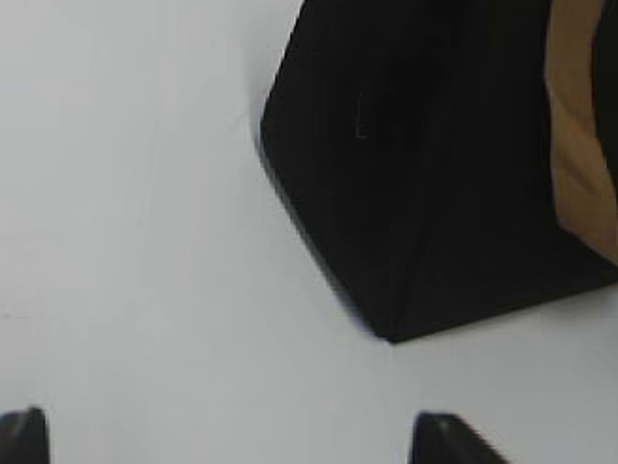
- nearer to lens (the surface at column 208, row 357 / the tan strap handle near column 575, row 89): the tan strap handle near column 575, row 89
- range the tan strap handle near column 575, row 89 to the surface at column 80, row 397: 23.9 cm
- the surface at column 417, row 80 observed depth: 36.8 cm
